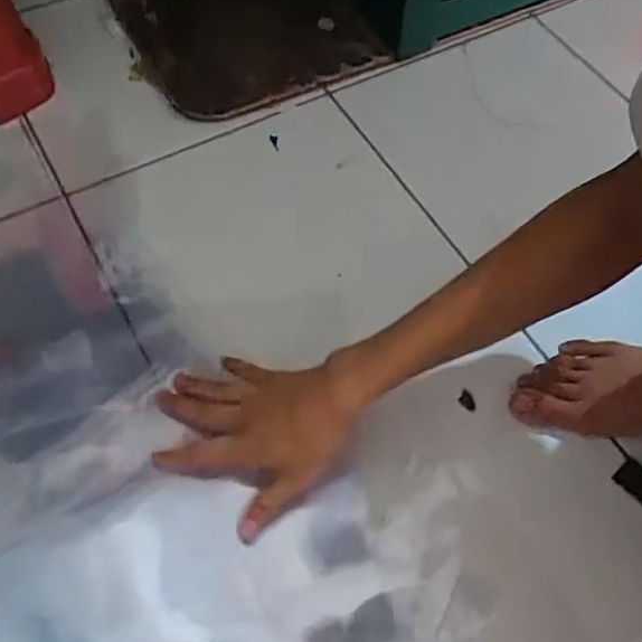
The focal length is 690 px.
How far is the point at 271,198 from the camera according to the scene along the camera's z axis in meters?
0.683

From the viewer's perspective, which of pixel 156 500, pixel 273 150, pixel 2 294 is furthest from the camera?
pixel 273 150

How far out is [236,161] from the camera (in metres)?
0.700

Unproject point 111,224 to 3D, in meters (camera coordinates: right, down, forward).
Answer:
(-0.198, -0.094, 0.675)

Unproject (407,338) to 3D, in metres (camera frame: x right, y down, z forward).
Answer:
(0.061, 0.011, 0.476)

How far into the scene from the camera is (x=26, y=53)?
28.42 inches

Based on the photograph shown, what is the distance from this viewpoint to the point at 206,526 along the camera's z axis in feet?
1.812

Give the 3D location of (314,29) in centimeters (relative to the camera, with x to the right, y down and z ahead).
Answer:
(-0.6, -34.8, 80.1)

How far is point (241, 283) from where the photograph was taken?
0.650 meters

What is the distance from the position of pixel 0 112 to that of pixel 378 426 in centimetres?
50.8

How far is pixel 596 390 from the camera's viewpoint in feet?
1.765

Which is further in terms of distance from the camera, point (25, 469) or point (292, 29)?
point (292, 29)

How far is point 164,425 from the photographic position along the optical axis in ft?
1.869

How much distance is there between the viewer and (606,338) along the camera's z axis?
0.559 metres

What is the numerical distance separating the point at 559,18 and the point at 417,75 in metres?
0.211

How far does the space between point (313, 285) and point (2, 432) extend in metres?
0.284

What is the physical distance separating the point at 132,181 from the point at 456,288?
38.2 cm

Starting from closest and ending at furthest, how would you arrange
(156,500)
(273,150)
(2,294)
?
1. (156,500)
2. (2,294)
3. (273,150)

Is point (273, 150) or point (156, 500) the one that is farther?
point (273, 150)

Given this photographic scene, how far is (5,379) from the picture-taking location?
24.25 inches

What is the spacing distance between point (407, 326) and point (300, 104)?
0.365m

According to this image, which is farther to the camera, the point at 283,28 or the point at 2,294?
the point at 283,28

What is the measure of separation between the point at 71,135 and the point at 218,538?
441 mm
